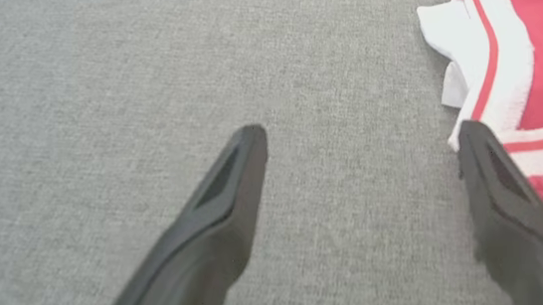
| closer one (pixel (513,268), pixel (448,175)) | pixel (513,268) |
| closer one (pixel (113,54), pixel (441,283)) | pixel (441,283) |
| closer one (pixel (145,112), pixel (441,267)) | pixel (441,267) |
